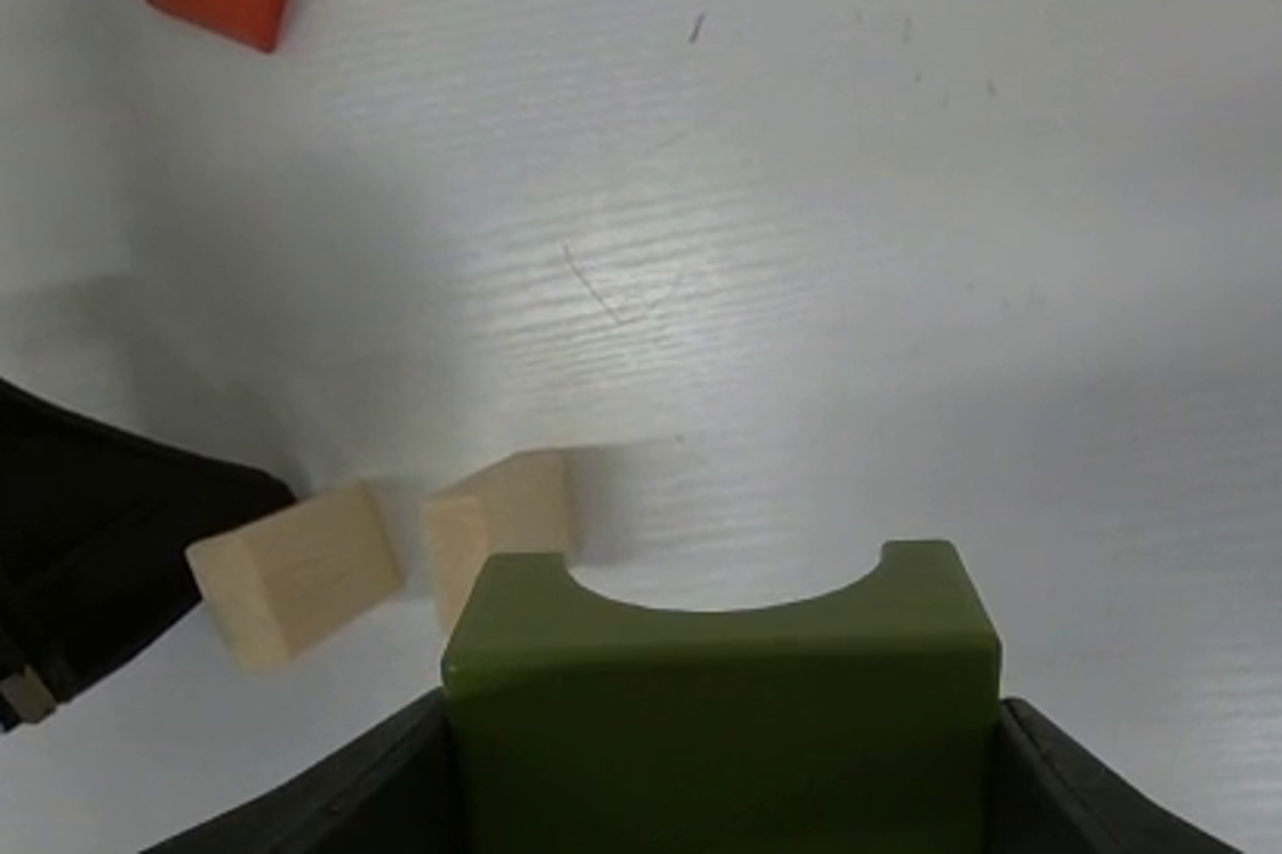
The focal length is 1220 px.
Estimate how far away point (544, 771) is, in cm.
13.3
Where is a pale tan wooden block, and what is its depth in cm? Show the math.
Location: (290, 576)
Edge pixels: (275, 515), (322, 637)
Span in the image = sqrt((322 - 275)^2 + (637 - 515)^2) = 131 px
Actual span ≈ 2.9 cm
Distance = focal length * actual span / span in the image = 1220 * 2.9 / 131 = 27.0 cm
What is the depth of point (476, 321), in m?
0.293
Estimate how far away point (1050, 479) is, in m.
0.288
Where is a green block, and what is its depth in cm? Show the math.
Location: (814, 731)
Edge pixels: (449, 720), (998, 702)
Span in the image = sqrt((998 - 449)^2 + (720 - 702)^2) = 549 px
Actual span ≈ 5.9 cm
Distance = focal length * actual span / span in the image = 1220 * 5.9 / 549 = 13.1 cm
